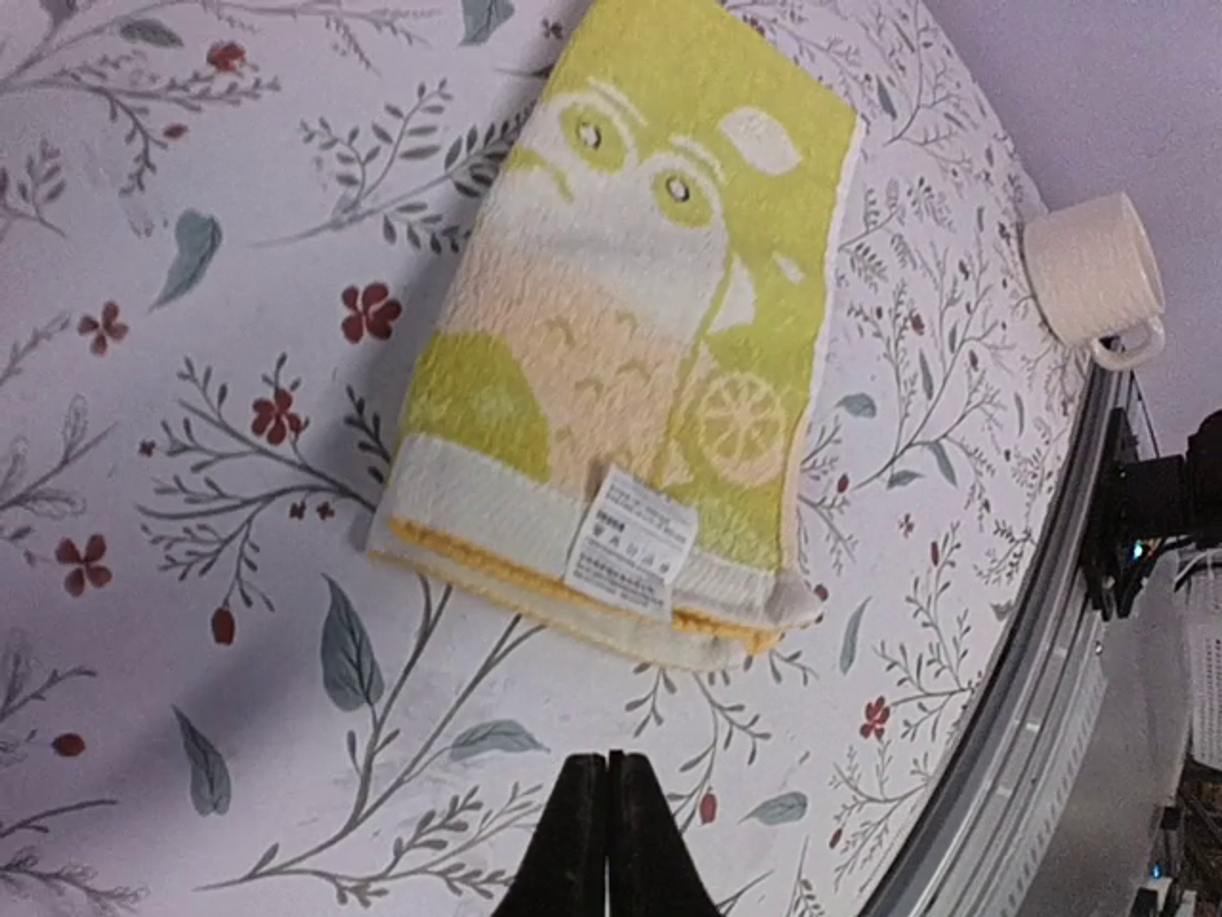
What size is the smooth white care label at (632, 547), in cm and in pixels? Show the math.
Physical span ≈ 3.0 cm
Opposite edges: (614, 604), (652, 489)
Span in pixels = sqrt((652 - 614)^2 + (604 - 489)^2) = 121 px
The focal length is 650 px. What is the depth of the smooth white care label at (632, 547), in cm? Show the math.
Depth = focal length * physical span / span in pixels = 650 * 3.0 / 121 = 16.1 cm
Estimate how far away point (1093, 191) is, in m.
0.46
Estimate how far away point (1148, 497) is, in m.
0.36
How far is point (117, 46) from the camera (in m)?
0.12
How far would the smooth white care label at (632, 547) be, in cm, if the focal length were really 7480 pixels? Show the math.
Depth = focal length * physical span / span in pixels = 7480 * 3.0 / 121 = 185.5 cm
